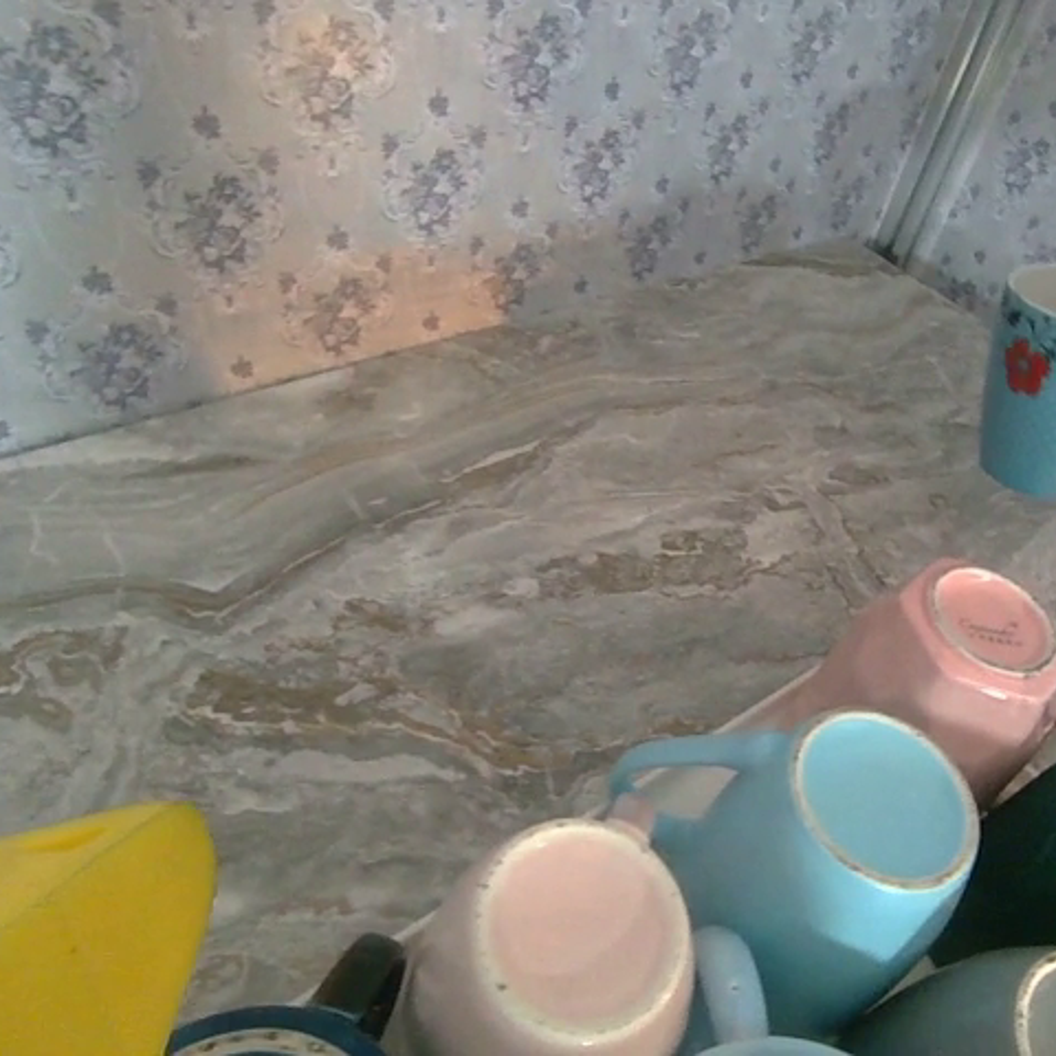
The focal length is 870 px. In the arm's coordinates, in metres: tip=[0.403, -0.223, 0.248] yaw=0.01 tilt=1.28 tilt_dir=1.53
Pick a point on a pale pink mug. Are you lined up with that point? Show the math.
Pale pink mug: pixel (958, 654)
Spot straight below the gripper: below the image
Offset right in the image ≈ 0.124 m
Offset up in the image ≈ 0.137 m
Image right, in the arm's axes = (cos(yaw), sin(yaw)) = (cos(0.01), sin(0.01)) = (1.000, 0.010)
Image up, in the arm's axes = (-sin(yaw), cos(yaw)) = (-0.010, 1.000)
Move = offset right × image right + offset up × image up = 0.124 × (1.000, 0.010) + 0.137 × (-0.010, 1.000) = (0.123, 0.138) m
Target = tip + move = (0.403, -0.223) + (0.123, 0.138) = (0.526, -0.085) m
Length of the move = √(0.123² + 0.138²) = 0.185 m
Lined up (within 0.02 m)? 0.185 ≥ 0.02, so no
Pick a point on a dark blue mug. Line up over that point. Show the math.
Dark blue mug: pixel (346, 1013)
Spot straight below the gripper: below the image
Offset right in the image ≈ -0.046 m
Offset up in the image ≈ 0.028 m
Image right, in the arm's axes = (cos(yaw), sin(yaw)) = (cos(0.01), sin(0.01)) = (1.000, 0.010)
Image up, in the arm's axes = (-sin(yaw), cos(yaw)) = (-0.010, 1.000)
Move = offset right × image right + offset up × image up = -0.046 × (1.000, 0.010) + 0.028 × (-0.010, 1.000) = (-0.046, 0.028) m
Target = tip + move = (0.403, -0.223) + (-0.046, 0.028) = (0.357, -0.195) m
Length of the move = √((-0.046)² + 0.028²) = 0.054 m
Lined up to begin with (within 0.02 m)? 0.054 ≥ 0.02, so no
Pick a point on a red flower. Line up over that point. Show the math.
Red flower: pixel (1026, 368)
Spot straight below the gripper: below the image
Offset right in the image ≈ 0.208 m
Offset up in the image ≈ 0.319 m
Image right, in the arm's axes = (cos(yaw), sin(yaw)) = (cos(0.01), sin(0.01)) = (1.000, 0.010)
Image up, in the arm's axes = (-sin(yaw), cos(yaw)) = (-0.010, 1.000)
Move = offset right × image right + offset up × image up = 0.208 × (1.000, 0.010) + 0.319 × (-0.010, 1.000) = (0.205, 0.321) m
Target = tip + move = (0.403, -0.223) + (0.205, 0.321) = (0.608, 0.098) m
Length of the move = √(0.205² + 0.321²) = 0.381 m
Lined up to begin with (within 0.02 m)? 0.381 ≥ 0.02, so no
